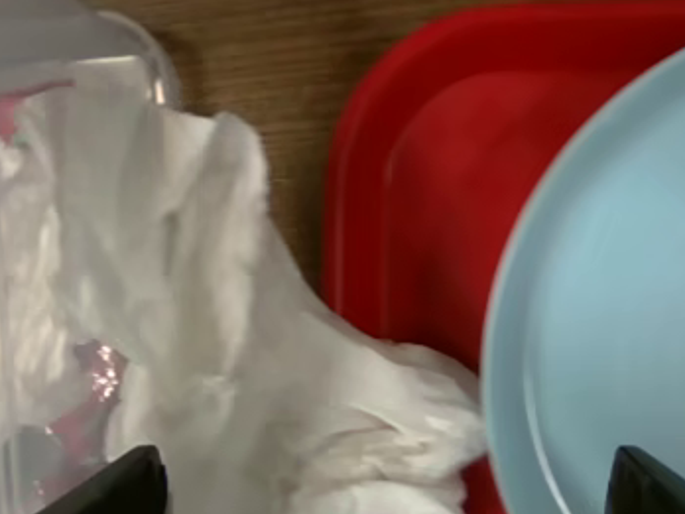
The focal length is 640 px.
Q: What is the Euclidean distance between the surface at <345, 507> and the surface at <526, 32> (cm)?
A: It comes to 13.1 cm.
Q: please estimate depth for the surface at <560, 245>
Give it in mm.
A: The surface at <560, 245> sits about 175 mm away.
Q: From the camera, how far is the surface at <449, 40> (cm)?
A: That's 16.9 cm.
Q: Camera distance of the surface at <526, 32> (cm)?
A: The camera is 16.7 cm from the surface at <526, 32>.
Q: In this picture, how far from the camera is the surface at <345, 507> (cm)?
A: Looks like 15.8 cm.
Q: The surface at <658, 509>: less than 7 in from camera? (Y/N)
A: Y
